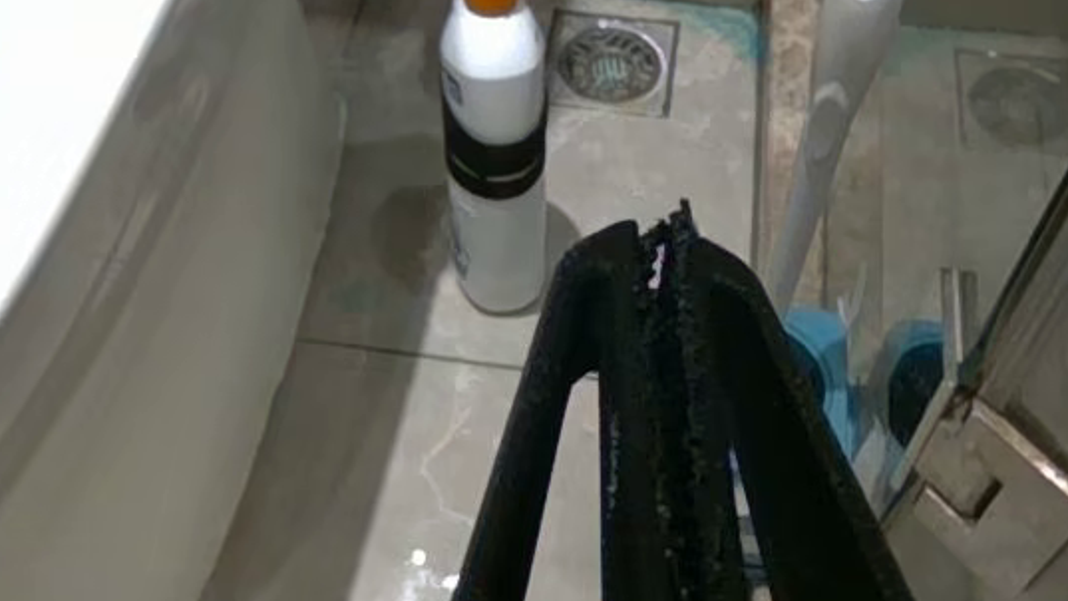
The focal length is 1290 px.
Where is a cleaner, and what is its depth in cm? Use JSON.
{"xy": [494, 132], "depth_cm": 74.7}
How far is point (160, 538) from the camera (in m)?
0.727
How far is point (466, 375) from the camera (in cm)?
87.3
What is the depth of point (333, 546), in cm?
80.8
